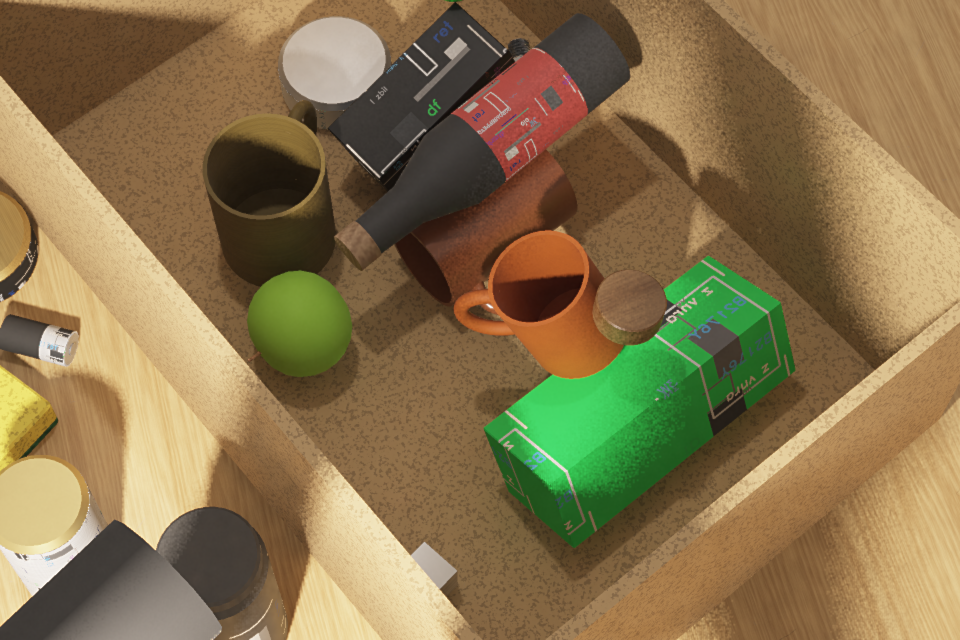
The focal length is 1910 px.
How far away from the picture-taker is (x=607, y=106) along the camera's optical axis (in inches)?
57.14

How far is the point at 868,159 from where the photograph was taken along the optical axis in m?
1.184

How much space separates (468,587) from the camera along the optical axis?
1.284 m

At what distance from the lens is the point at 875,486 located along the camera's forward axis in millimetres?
1318

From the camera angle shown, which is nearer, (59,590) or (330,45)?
(59,590)

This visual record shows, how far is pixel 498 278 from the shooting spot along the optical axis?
1245 millimetres

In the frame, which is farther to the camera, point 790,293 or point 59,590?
point 790,293

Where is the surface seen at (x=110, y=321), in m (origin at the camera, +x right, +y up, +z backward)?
(-0.266, -0.001, -1.376)

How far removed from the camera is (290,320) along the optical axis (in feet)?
4.243

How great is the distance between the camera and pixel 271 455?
1.182 meters

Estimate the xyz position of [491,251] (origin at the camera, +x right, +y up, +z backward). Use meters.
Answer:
(0.008, 0.048, -1.335)

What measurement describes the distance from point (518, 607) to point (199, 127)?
44.6cm

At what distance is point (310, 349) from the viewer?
4.262 feet

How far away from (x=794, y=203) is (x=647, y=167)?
0.524 ft

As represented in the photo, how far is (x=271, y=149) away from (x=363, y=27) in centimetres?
13.9

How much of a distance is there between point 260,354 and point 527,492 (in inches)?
8.32

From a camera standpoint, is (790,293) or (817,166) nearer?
(817,166)
